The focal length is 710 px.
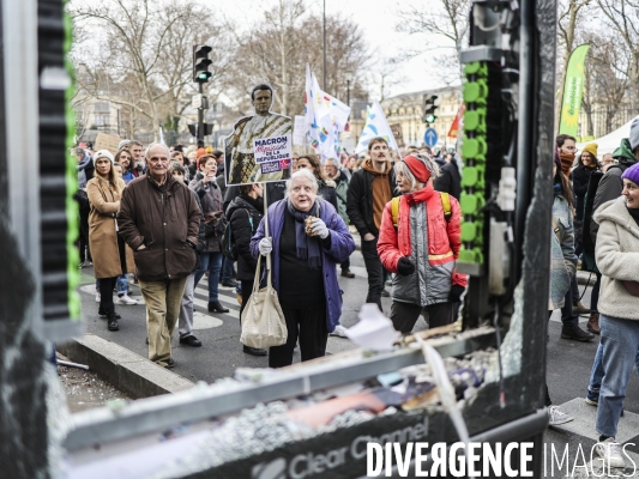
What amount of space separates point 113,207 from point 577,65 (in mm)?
9806

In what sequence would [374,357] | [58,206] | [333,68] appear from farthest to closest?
[333,68], [374,357], [58,206]

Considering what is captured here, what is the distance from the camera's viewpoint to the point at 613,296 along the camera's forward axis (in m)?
4.17

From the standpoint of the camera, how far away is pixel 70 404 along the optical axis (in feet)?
16.4

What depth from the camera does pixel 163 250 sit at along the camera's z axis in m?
5.98

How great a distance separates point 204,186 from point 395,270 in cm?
432

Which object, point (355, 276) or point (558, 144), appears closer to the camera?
point (558, 144)

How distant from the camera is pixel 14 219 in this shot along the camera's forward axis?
1221 millimetres

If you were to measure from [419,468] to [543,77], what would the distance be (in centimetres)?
117

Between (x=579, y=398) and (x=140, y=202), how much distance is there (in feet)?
12.6

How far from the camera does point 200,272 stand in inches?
332

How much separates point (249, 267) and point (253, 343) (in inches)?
64.8

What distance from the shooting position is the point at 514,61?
6.63ft

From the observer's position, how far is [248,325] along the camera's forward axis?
192 inches

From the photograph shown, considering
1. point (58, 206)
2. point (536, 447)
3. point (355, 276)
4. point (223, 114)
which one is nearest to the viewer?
point (58, 206)

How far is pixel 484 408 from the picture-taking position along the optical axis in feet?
6.51

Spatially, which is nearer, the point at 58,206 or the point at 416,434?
the point at 58,206

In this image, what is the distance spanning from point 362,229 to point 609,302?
14.5 feet

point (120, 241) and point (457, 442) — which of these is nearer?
point (457, 442)

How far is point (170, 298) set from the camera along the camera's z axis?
6202mm

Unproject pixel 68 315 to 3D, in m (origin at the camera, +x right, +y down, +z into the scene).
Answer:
(-0.46, 0.14, 1.31)

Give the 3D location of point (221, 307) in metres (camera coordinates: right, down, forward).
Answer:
(-1.21, 0.83, 8.72)

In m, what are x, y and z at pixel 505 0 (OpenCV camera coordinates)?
(0.52, -0.67, 1.99)
